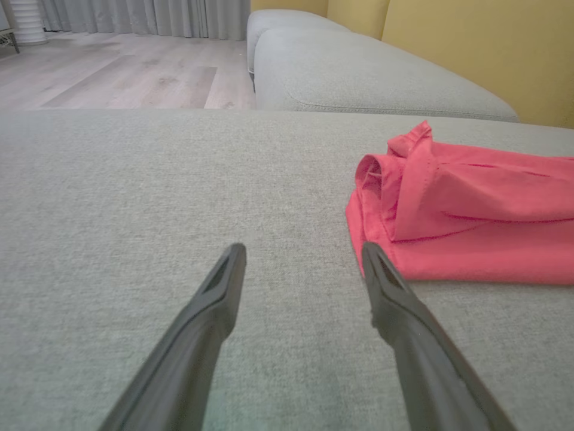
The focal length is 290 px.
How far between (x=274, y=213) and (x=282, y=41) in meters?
1.015

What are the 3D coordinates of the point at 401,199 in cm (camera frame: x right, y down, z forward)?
(6.6, -0.9, 16.6)

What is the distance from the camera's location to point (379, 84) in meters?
0.612

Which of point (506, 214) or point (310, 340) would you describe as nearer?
point (310, 340)

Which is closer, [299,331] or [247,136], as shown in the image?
[299,331]

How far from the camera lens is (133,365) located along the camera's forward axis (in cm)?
11.8

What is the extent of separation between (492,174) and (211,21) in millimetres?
3539

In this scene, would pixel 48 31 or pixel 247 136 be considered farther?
pixel 48 31

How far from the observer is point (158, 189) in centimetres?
20.9

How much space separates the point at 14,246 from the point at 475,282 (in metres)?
0.261

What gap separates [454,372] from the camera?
5.9 centimetres

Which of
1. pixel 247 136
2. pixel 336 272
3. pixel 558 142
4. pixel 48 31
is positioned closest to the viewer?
pixel 336 272

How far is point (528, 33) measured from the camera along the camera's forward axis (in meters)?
0.651

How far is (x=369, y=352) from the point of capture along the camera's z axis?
0.128 m

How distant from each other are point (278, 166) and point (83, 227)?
0.139 meters

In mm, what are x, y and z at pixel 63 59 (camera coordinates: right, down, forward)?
(-1522, -1061, 2036)

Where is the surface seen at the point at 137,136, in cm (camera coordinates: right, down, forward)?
(-13.7, -7.2, 27.8)

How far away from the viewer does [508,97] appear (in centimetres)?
70.7

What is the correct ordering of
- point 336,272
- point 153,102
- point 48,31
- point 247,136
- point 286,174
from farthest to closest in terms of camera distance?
point 48,31
point 153,102
point 247,136
point 286,174
point 336,272

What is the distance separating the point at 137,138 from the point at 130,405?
0.870 feet

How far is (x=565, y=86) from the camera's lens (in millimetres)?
576

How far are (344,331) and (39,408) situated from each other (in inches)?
4.90

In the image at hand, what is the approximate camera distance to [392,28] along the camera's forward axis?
52.19 inches
